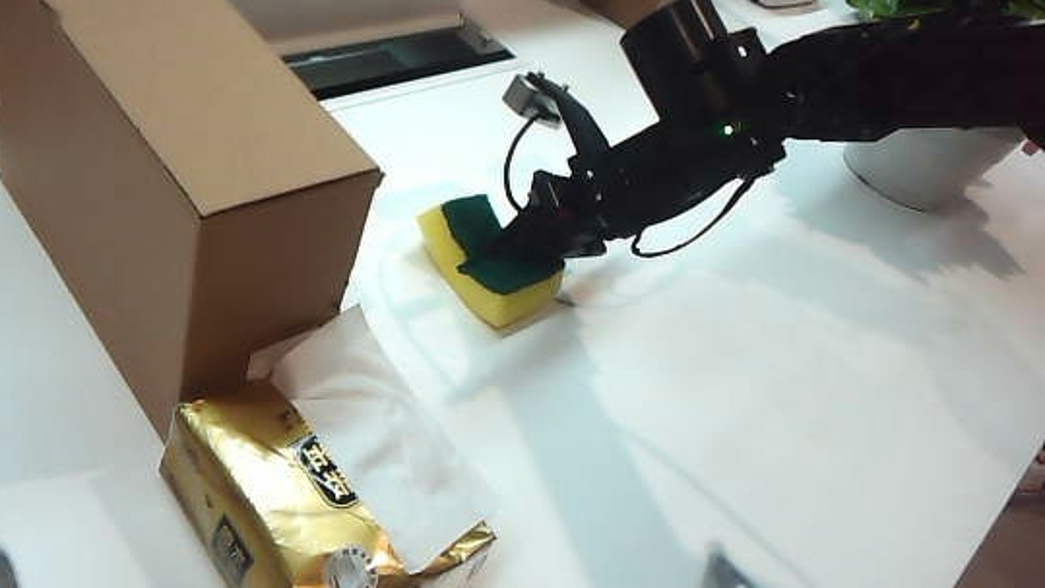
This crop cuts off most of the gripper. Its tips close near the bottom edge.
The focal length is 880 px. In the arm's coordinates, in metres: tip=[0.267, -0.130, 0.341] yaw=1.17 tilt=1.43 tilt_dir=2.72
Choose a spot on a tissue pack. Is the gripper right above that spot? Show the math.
Tissue pack: pixel (318, 532)
Going straight down, the gripper lands: below the picture
Gap right in the picture ≈ 0.010 m
Gap up in the picture ≈ 0.174 m
Picture right, in the arm's axes = (cos(yaw), sin(yaw)) = (cos(1.17), sin(1.17)) = (0.390, 0.921)
Picture up, in the arm's axes = (-sin(yaw), cos(yaw)) = (-0.921, 0.390)
Move = gap right × picture right + gap up × picture up = 0.010 × (0.390, 0.921) + 0.174 × (-0.921, 0.390) = (-0.156, 0.077) m
New position = tip + move = (0.267, -0.130) + (-0.156, 0.077) = (0.111, -0.053) m
Length of the move = √((-0.156)² + 0.077²) = 0.174 m
Lined up (within 0.02 m)? 0.174 ≥ 0.02, so no
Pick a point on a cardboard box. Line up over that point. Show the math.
Cardboard box: pixel (175, 154)
Going straight down, the gripper lands: below the picture
Gap right in the picture ≈ -0.078 m
Gap up in the picture ≈ 0.257 m
Picture right, in the arm's axes = (cos(yaw), sin(yaw)) = (cos(1.17), sin(1.17)) = (0.390, 0.921)
Picture up, in the arm's axes = (-sin(yaw), cos(yaw)) = (-0.921, 0.390)
Move = gap right × picture right + gap up × picture up = -0.078 × (0.390, 0.921) + 0.257 × (-0.921, 0.390) = (-0.267, 0.028) m
New position = tip + move = (0.267, -0.130) + (-0.267, 0.028) = (0.000, -0.102) m
Length of the move = √((-0.267)² + 0.028²) = 0.268 m
Already lined up (within 0.02 m)? 0.268 ≥ 0.02, so no
